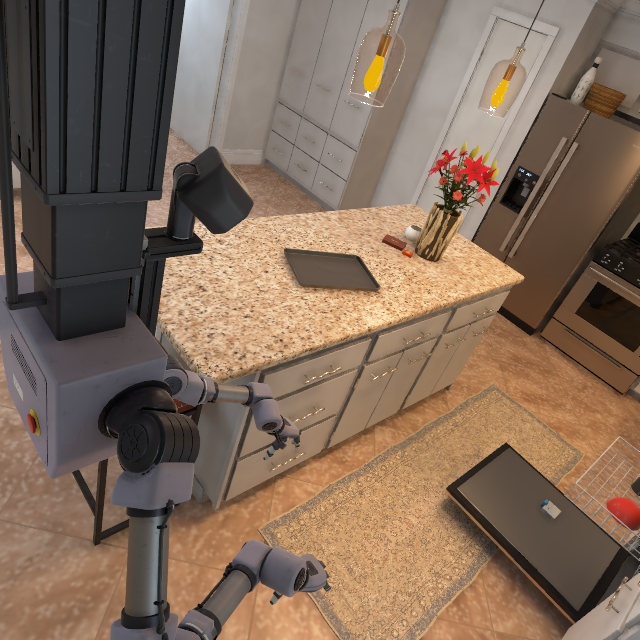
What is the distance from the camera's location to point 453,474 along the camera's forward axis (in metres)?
2.773

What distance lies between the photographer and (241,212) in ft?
2.673

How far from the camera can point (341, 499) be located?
242.7 cm

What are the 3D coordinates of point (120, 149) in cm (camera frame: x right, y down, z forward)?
(-24.8, -21.2, 63.2)

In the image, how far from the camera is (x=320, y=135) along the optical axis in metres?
4.962

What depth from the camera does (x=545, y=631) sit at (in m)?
2.202

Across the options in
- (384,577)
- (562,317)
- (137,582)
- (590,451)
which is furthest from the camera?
(562,317)

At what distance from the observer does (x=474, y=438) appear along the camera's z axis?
3.062m

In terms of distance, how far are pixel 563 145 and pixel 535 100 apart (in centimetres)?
46.8

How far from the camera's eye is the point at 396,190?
5.027 m

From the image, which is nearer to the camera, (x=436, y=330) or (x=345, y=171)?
(x=436, y=330)

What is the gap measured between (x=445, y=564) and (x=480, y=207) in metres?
3.082

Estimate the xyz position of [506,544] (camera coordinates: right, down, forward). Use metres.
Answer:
(0.852, 1.026, 2.322)

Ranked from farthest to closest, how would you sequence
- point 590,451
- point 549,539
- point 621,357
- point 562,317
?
point 562,317, point 621,357, point 590,451, point 549,539

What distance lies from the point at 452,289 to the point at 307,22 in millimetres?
3599

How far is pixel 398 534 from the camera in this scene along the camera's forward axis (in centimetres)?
236.8

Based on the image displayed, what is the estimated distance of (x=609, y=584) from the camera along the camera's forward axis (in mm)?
2324

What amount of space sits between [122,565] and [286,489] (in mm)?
767

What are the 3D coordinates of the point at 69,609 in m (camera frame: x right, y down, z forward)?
(-0.861, 0.995, 1.746)

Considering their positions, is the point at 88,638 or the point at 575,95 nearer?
the point at 88,638

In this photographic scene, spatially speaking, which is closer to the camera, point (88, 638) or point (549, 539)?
point (88, 638)

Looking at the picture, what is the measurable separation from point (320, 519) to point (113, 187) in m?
1.990

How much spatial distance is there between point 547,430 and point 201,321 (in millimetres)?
2586
